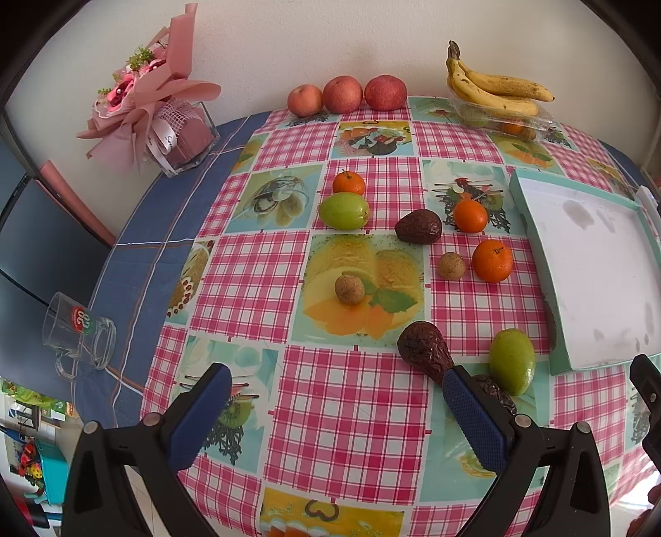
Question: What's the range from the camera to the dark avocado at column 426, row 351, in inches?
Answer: 6.5 in

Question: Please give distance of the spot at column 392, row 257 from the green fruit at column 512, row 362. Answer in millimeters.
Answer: 143 mm

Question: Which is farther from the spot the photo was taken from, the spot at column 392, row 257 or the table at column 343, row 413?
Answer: the spot at column 392, row 257

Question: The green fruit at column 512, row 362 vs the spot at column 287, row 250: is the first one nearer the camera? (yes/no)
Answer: yes

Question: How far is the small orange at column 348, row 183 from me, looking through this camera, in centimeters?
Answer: 25.5 cm

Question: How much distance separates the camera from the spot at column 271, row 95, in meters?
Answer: 0.432 m

